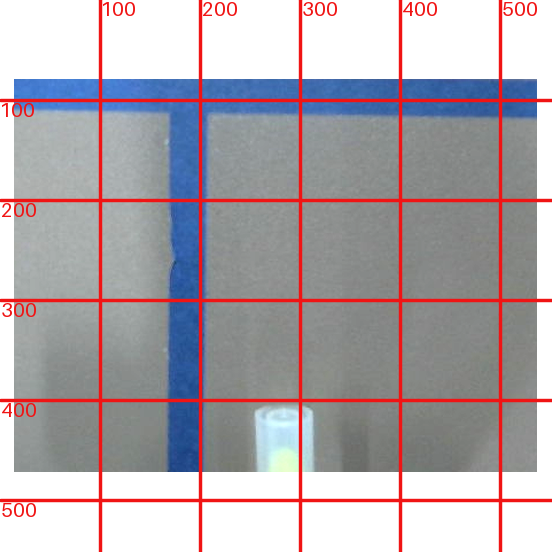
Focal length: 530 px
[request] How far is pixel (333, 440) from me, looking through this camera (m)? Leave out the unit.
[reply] 0.154
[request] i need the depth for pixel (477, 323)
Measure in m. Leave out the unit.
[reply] 0.153
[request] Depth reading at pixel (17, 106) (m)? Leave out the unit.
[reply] 0.140
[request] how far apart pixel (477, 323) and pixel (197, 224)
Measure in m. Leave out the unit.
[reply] 0.084
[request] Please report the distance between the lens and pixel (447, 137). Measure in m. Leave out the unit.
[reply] 0.147
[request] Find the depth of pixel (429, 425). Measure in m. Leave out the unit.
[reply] 0.155
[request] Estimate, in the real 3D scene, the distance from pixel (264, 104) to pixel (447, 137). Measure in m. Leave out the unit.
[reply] 0.051
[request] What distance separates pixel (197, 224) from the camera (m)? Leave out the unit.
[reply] 0.145
